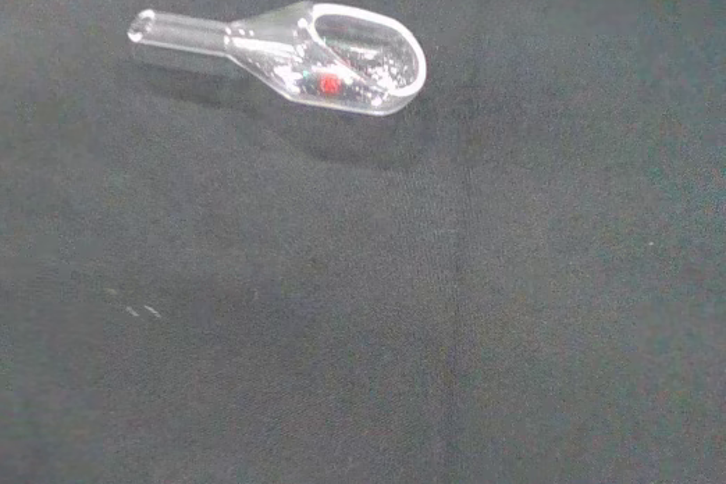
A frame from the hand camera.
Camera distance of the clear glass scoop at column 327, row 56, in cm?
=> The z-distance from the camera to the clear glass scoop at column 327, row 56 is 30.7 centimeters.
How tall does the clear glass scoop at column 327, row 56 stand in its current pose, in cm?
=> The clear glass scoop at column 327, row 56 stands 2.2 centimeters high.
